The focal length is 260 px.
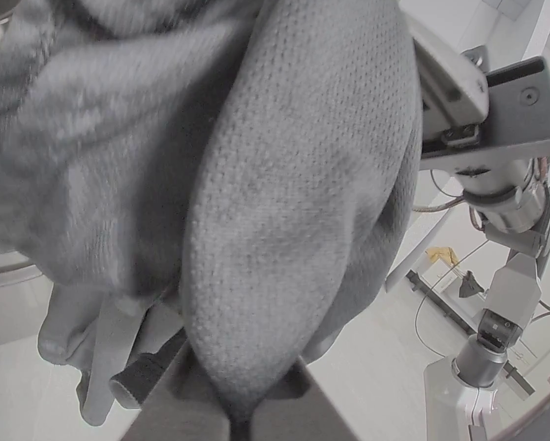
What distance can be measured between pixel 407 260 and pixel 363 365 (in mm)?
888

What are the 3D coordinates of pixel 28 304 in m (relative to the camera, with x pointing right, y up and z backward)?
(-0.380, -0.159, -0.295)

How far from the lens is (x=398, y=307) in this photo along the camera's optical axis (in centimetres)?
181.8

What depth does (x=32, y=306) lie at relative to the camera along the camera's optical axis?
11.95 inches

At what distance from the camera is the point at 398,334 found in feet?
4.849

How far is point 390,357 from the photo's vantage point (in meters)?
1.251

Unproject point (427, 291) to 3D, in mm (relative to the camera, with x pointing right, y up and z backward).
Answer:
(1469, -722, -2349)

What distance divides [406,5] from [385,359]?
2.870m

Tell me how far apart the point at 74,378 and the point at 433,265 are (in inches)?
106.03

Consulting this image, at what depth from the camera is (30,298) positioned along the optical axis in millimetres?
289

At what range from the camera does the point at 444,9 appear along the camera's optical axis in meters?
1.735

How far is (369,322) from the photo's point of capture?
1.404 meters

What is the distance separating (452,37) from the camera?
1804mm

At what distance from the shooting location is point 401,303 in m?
1.913

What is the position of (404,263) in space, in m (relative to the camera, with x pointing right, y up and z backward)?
(0.892, -0.320, -1.733)
